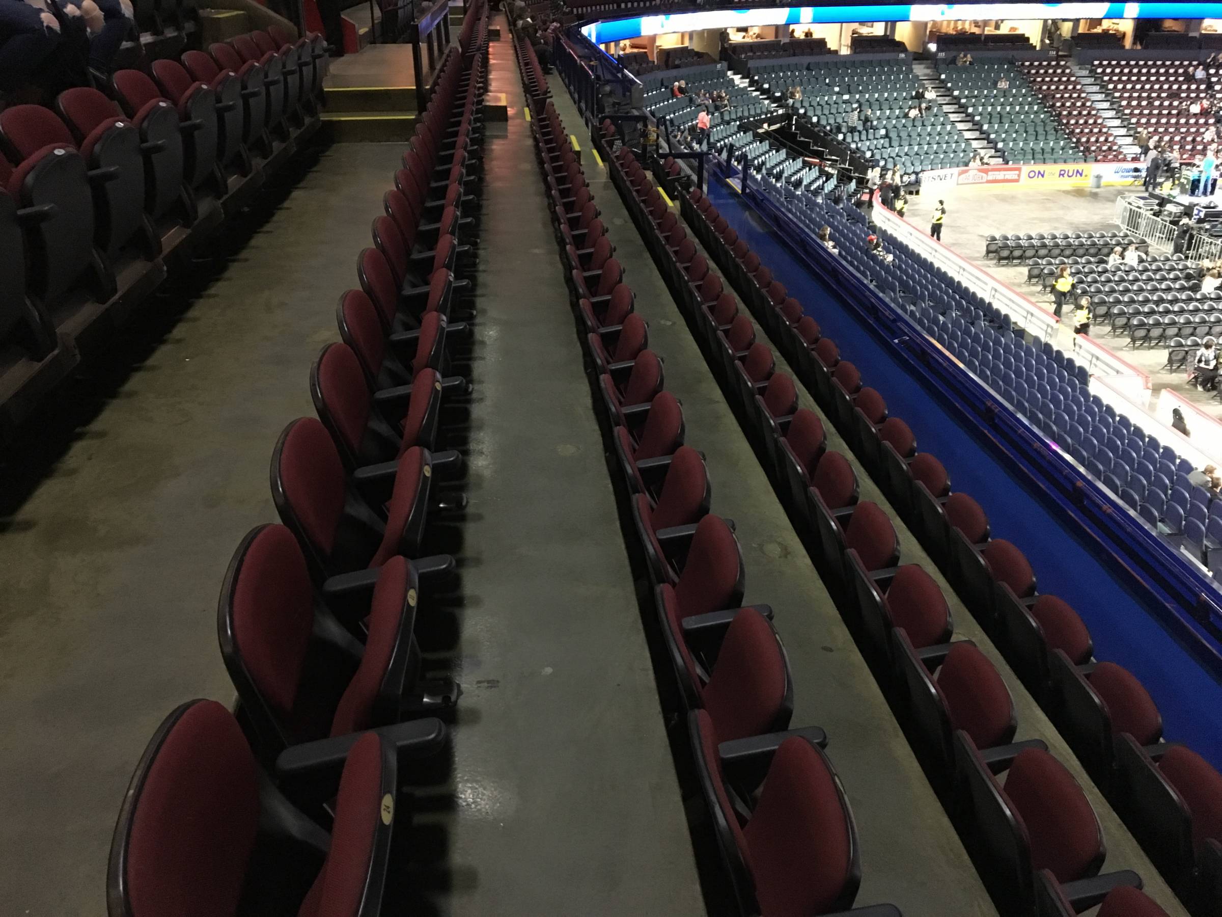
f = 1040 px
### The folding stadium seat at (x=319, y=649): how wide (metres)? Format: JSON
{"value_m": 0.51}

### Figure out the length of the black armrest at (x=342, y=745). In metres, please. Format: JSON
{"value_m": 0.34}

